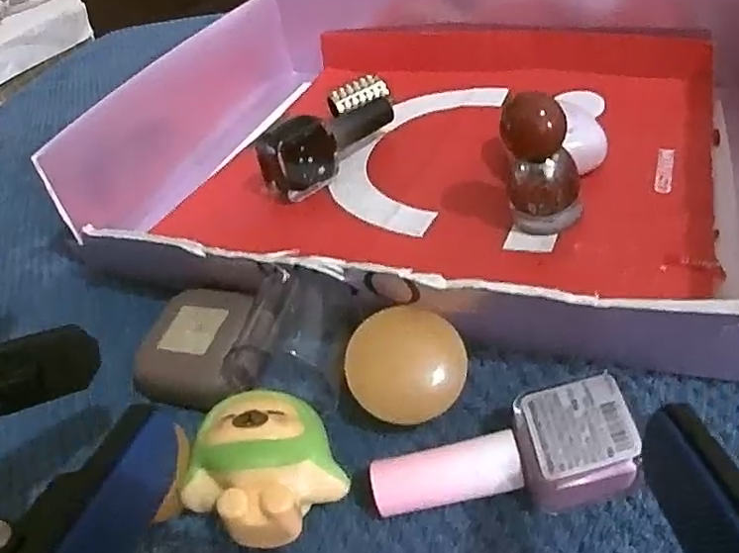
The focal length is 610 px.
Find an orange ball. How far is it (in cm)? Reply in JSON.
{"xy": [406, 366], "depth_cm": 18.2}
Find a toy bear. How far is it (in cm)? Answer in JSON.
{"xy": [262, 468], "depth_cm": 14.9}
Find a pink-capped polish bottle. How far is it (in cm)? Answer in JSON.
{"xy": [519, 455], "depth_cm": 15.7}
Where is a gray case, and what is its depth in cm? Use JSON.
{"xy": [194, 345], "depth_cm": 20.7}
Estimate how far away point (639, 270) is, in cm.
21.6
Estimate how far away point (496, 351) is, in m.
0.21
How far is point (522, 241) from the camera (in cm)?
24.6
